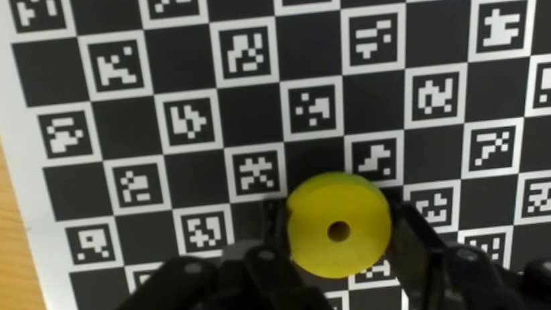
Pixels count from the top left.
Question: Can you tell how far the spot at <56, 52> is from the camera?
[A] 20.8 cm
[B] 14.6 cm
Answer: [B]

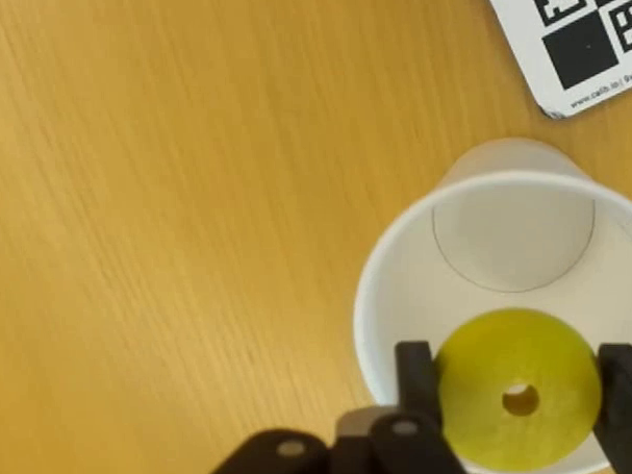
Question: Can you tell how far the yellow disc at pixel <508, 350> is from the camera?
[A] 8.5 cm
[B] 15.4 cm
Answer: [B]

